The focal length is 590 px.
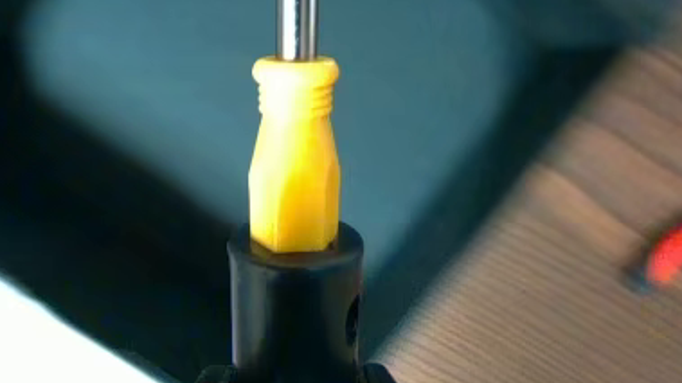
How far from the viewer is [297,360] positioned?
75 millimetres

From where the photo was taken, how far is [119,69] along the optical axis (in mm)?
248

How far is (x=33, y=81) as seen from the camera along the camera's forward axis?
24.8 cm

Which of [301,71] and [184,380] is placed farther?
[184,380]

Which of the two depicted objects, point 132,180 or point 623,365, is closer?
point 132,180

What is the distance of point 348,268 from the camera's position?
7.6 centimetres

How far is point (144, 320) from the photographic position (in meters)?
0.23

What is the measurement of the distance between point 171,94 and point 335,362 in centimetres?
20.0

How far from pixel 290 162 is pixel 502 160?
16.1 cm

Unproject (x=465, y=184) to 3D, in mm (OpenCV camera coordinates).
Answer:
(51, -3, 251)

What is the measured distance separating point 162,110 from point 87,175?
0.153 ft

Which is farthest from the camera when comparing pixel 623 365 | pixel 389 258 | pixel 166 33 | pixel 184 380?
pixel 623 365

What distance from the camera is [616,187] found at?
0.27 meters

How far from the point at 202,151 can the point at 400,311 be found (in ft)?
0.37

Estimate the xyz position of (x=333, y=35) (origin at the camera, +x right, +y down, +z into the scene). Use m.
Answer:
(-0.004, -0.066, 0.249)

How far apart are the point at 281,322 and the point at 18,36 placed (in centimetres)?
23.0

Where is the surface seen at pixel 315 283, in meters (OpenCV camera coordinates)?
(-0.003, 0.012, 0.074)

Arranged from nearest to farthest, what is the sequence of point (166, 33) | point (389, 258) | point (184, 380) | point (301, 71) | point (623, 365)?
point (301, 71)
point (184, 380)
point (166, 33)
point (389, 258)
point (623, 365)

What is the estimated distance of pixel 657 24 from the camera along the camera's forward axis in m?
0.26

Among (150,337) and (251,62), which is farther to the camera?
(251,62)

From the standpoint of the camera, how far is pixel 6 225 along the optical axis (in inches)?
8.60

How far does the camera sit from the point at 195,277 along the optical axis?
10.59 inches

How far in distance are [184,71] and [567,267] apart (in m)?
0.20
